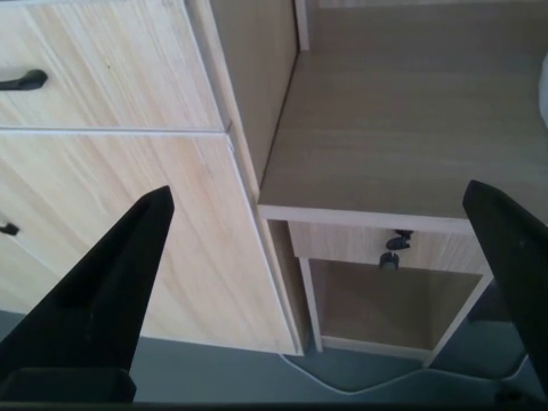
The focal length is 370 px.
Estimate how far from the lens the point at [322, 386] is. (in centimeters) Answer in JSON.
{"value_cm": 95.1}
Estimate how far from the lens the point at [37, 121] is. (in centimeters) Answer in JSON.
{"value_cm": 39.3}
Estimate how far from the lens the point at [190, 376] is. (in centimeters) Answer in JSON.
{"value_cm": 100.3}
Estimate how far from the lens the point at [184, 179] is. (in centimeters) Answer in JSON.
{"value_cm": 42.8}
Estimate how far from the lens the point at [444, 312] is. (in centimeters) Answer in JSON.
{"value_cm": 76.5}
